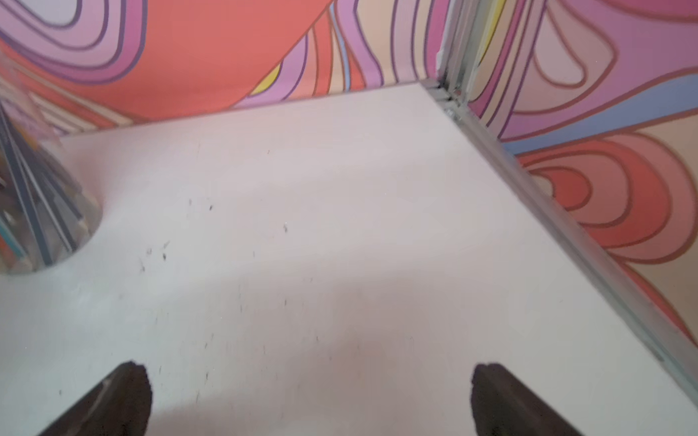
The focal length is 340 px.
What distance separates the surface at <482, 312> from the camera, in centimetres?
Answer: 24.7 centimetres
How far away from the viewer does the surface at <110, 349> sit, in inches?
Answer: 8.3 inches
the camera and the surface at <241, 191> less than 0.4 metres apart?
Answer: Yes
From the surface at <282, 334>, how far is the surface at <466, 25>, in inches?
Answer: 16.1 inches
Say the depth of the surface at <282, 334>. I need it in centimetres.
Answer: 22.6 centimetres
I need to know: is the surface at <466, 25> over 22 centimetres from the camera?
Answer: Yes
